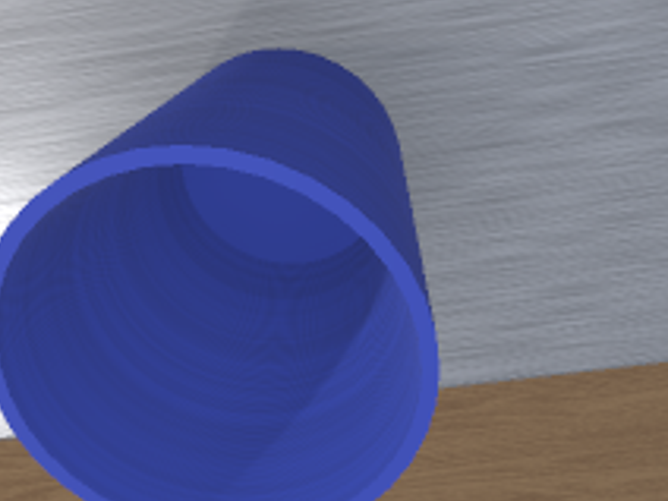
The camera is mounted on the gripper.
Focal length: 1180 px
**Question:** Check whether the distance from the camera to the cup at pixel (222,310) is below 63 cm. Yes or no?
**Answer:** yes

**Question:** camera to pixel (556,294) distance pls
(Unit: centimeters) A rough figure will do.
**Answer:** ~29 cm

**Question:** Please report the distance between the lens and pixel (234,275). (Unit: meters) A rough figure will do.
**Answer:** ~0.28 m

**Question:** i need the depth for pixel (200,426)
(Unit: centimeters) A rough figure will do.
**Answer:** ~24 cm

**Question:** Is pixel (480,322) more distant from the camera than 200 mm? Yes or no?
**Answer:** yes

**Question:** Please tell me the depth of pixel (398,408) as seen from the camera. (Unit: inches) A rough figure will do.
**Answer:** ~8 in

